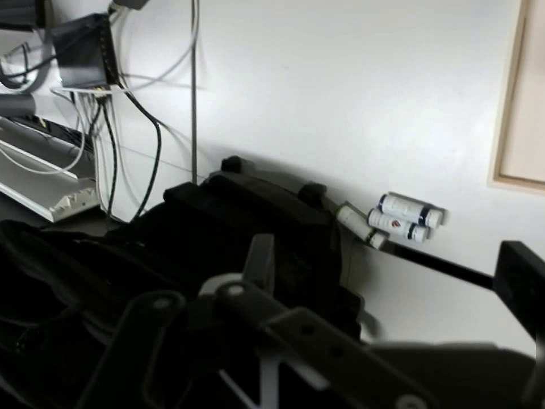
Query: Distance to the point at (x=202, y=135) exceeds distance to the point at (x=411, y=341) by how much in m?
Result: about 0.191 metres
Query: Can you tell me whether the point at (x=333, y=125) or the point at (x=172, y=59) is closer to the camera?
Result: the point at (x=333, y=125)
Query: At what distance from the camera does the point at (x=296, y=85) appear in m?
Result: about 0.600 metres
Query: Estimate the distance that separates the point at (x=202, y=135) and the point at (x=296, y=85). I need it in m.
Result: about 0.224 metres
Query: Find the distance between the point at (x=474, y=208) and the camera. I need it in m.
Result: about 0.473 metres
